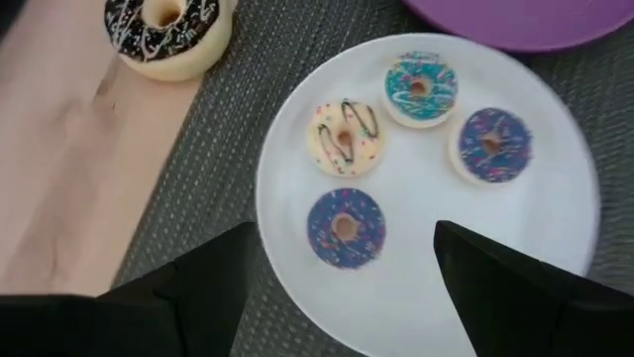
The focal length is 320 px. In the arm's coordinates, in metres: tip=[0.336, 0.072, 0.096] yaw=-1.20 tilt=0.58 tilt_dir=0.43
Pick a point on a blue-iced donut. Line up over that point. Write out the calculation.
Blue-iced donut: at (347, 222)
Going straight down, the gripper lands at: (342, 246)
Error right in the picture ~ 0.003 m
Error up in the picture ~ 0.014 m
Picture right, in the arm's axes = (cos(yaw), sin(yaw)) = (cos(-1.20), sin(-1.20)) = (0.362, -0.932)
Picture up, in the arm's axes = (-sin(yaw), cos(yaw)) = (0.932, 0.362)
Move = error right * picture right + error up * picture up = 0.003 * (0.362, -0.932) + 0.014 * (0.932, 0.362) = (0.014, 0.002) m
Target = tip + move = (0.336, 0.072) + (0.014, 0.002) = (0.350, 0.074) m
Length of the move = sqrt(0.014**2 + 0.002**2) = 0.014 m
Lined up before moving (within 0.02 m)? 0.014 < 0.02, so yes
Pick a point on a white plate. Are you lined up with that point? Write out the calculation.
White plate: at (381, 306)
Going straight down, the gripper lands at: (342, 246)
Error right in the picture ~ 0.024 m
Error up in the picture ~ -0.036 m
Picture right, in the arm's axes = (cos(yaw), sin(yaw)) = (cos(-1.20), sin(-1.20)) = (0.362, -0.932)
Picture up, in the arm's axes = (-sin(yaw), cos(yaw)) = (0.932, 0.362)
Move = error right * picture right + error up * picture up = 0.024 * (0.362, -0.932) + (-0.036) * (0.932, 0.362) = (-0.025, -0.035) m
Target = tip + move = (0.336, 0.072) + (-0.025, -0.035) = (0.311, 0.037) m
Length of the move = sqrt((-0.025)**2 + (-0.035)**2) = 0.043 m
Lined up (within 0.02 m)? 0.043 >= 0.02, so no
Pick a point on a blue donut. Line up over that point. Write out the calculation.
Blue donut: at (498, 167)
Going straight down, the gripper lands at: (342, 246)
Error right in the picture ~ 0.094 m
Error up in the picture ~ 0.046 m
Picture right, in the arm's axes = (cos(yaw), sin(yaw)) = (cos(-1.20), sin(-1.20)) = (0.362, -0.932)
Picture up, in the arm's axes = (-sin(yaw), cos(yaw)) = (0.932, 0.362)
Move = error right * picture right + error up * picture up = 0.094 * (0.362, -0.932) + 0.046 * (0.932, 0.362) = (0.077, -0.071) m
Target = tip + move = (0.336, 0.072) + (0.077, -0.071) = (0.413, 0.001) m
Length of the move = sqrt(0.077**2 + (-0.071)**2) = 0.105 m
Lined up before moving (within 0.02 m)? 0.105 >= 0.02, so no
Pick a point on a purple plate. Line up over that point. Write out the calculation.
Purple plate: at (513, 25)
Going straight down, the gripper lands at: (342, 246)
Error right in the picture ~ 0.118 m
Error up in the picture ~ 0.147 m
Picture right, in the arm's axes = (cos(yaw), sin(yaw)) = (cos(-1.20), sin(-1.20)) = (0.362, -0.932)
Picture up, in the arm's axes = (-sin(yaw), cos(yaw)) = (0.932, 0.362)
Move = error right * picture right + error up * picture up = 0.118 * (0.362, -0.932) + 0.147 * (0.932, 0.362) = (0.180, -0.057) m
Target = tip + move = (0.336, 0.072) + (0.180, -0.057) = (0.516, 0.015) m
Length of the move = sqrt(0.180**2 + (-0.057)**2) = 0.189 m
Lined up before moving (within 0.02 m)? 0.189 >= 0.02, so no
